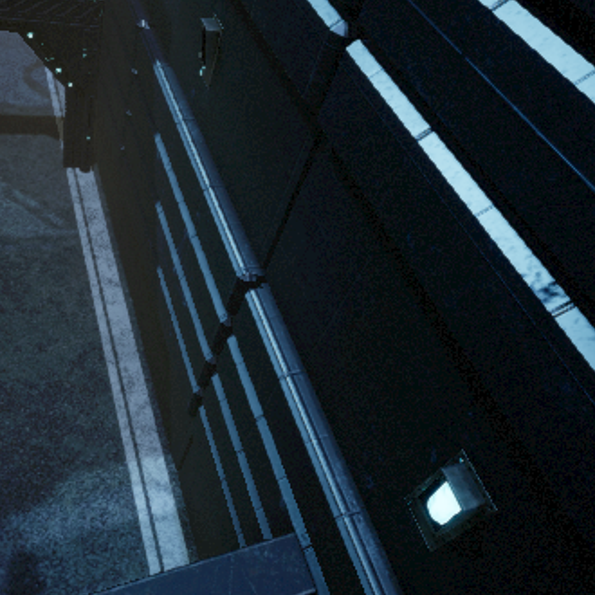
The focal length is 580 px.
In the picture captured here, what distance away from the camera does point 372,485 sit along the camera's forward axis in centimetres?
531

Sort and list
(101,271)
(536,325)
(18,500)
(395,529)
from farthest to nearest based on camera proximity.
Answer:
(101,271)
(18,500)
(395,529)
(536,325)

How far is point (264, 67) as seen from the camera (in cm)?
627

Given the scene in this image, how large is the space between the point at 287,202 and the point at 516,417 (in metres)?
3.42

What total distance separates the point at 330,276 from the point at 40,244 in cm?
1041

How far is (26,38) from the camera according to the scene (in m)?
12.2

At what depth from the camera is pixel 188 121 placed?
27.9 feet

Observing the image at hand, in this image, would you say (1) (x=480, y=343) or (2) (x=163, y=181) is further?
(2) (x=163, y=181)

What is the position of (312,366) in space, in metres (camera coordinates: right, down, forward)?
(0.13, 0.69, 6.02)

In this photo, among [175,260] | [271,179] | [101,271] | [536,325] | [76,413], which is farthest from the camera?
[101,271]

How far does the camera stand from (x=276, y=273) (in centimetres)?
653

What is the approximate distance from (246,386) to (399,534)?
9.02 feet

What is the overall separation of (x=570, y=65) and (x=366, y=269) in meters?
2.37

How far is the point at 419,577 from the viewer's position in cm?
486

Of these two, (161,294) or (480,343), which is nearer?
(480,343)

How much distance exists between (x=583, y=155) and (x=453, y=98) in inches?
38.7

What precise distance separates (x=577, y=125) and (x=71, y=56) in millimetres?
12787

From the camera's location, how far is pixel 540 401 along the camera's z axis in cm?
335

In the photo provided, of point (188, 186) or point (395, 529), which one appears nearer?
point (395, 529)

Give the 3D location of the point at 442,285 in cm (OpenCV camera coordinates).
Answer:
(95, -9, 391)

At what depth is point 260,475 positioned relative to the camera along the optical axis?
6991 millimetres

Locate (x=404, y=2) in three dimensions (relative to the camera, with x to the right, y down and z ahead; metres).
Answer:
(0.72, -2.03, 3.90)

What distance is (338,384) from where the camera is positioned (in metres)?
5.63
